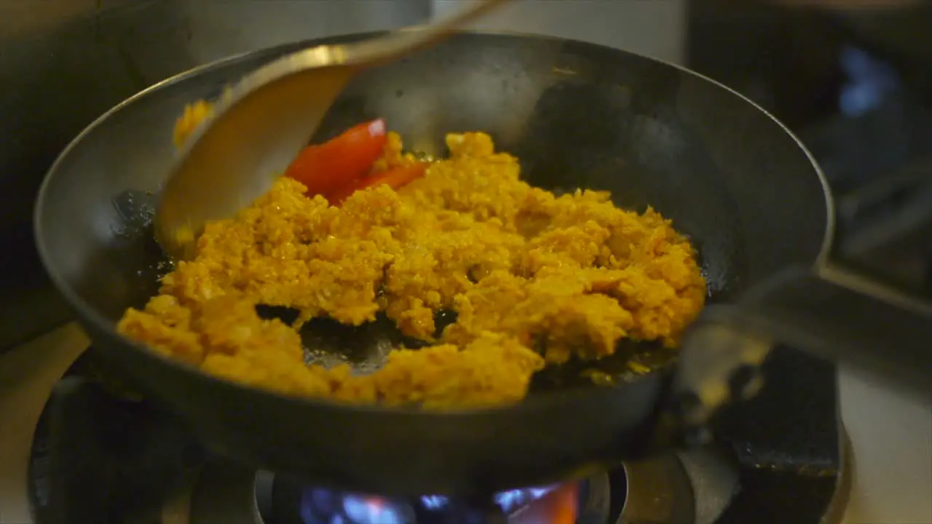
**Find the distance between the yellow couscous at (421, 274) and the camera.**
I'd say 55.8 centimetres.

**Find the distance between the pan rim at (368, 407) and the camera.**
I'd say 40.0 centimetres.

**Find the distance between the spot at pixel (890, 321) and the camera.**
I'd say 41.4 centimetres.

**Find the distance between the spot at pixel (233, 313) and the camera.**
I'd say 51.3 centimetres.

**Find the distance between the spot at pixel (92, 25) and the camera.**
I'd say 57.4 centimetres.

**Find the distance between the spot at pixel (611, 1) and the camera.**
I'd say 69.4 centimetres.

